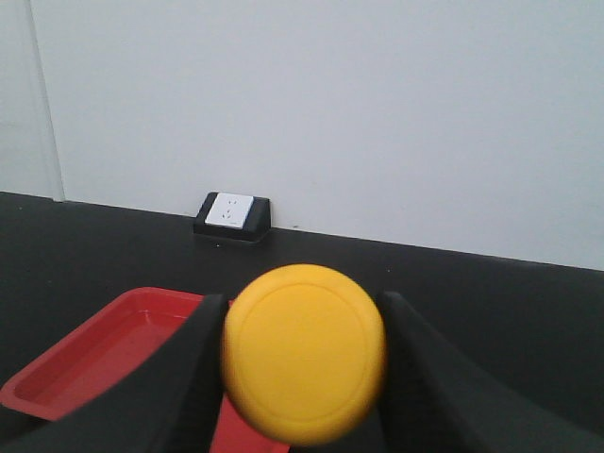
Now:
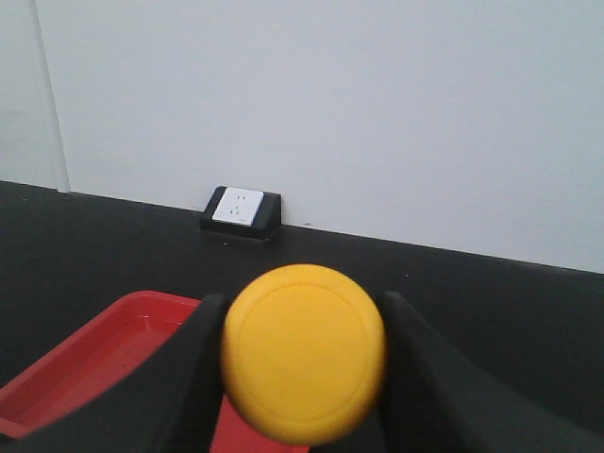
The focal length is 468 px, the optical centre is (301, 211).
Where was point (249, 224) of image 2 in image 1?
[240, 226]
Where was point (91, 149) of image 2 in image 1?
[85, 159]
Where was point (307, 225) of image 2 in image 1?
[295, 227]
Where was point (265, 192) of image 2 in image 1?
[255, 197]
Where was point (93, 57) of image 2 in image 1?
[89, 70]
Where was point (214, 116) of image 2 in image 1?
[206, 126]
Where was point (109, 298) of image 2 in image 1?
[110, 296]
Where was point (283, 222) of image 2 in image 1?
[272, 225]
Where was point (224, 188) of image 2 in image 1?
[215, 193]
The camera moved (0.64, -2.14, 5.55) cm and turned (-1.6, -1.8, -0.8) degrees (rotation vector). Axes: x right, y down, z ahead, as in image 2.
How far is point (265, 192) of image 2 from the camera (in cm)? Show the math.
Same point in image 1: (255, 197)
Lens distortion: small
Corrected for the turn = (255, 197) rotated by (1.6, 1.8, 0.8) degrees = (270, 183)
Disparity in y = 183 − 192 = -9 px, too small to triangulate
Depth by eye ≈ 96.9 cm
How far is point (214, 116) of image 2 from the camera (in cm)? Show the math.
Same point in image 1: (206, 126)
Lens distortion: small
Corrected for the turn = (206, 126) rotated by (1.6, 1.8, 0.8) degrees = (222, 112)
Disparity in x = 222 − 214 = 8 px, too small to triangulate
Depth by eye ≈ 96.1 cm
